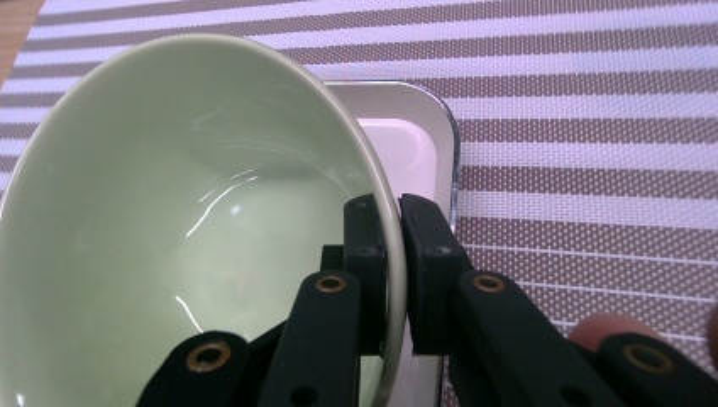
Judging from the image, how far is the pale green bowl located at <170, 221> from pixel <288, 228>? A rough figure will do. Reply in plain English.
That's roughly 54 millimetres.
the depth at pixel <668, 33>? A rough figure will do. Reply in plain English.
Looks like 159 millimetres.
How far away does pixel <261, 236> sit from the point where this was shot? A rough figure will do. Reply in plain English.
Maybe 165 millimetres.
How far is the pale green bowl located at <170, 221> from me, looking through this camera? A rough figure will do. Reply in plain English.
It's 164 millimetres away.
Of pixel <684, 277> and pixel <215, 250>, which one is farther from the camera? Reply in plain English.
Pixel <215, 250> is further away.
